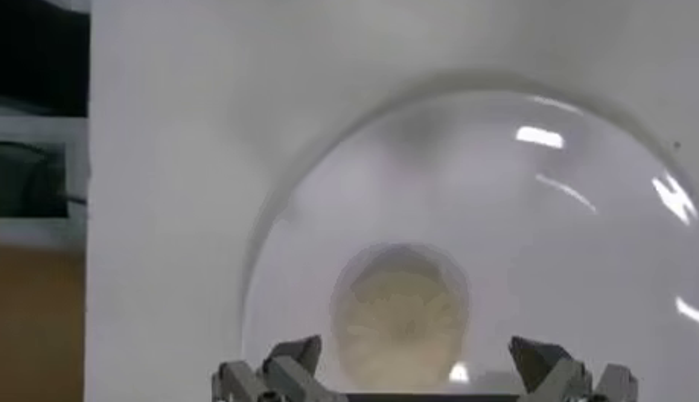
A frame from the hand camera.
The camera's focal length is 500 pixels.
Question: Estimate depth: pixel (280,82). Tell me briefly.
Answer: About 13.7 in.

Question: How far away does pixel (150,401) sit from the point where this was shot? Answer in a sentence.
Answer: The depth is 13.1 in.

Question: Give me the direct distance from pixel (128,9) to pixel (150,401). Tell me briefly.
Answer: roughly 10.4 in

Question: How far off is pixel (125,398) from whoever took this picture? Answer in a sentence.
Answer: Pixel (125,398) sits about 13.1 in away.

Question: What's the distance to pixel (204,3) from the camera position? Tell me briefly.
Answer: Looks like 14.1 in.

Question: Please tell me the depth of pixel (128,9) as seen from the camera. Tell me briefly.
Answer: Close to 14.1 in.

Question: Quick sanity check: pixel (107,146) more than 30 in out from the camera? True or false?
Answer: False.

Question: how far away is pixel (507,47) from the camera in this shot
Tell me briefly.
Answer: Around 13.5 in.

